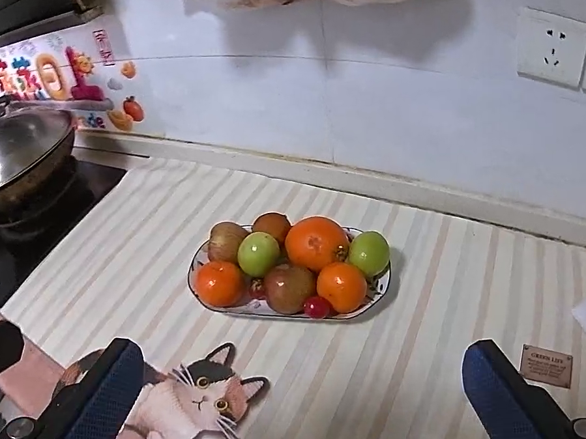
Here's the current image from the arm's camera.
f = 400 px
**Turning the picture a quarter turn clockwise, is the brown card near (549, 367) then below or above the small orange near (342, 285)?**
below

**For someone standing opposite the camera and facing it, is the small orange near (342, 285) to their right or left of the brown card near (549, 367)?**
right

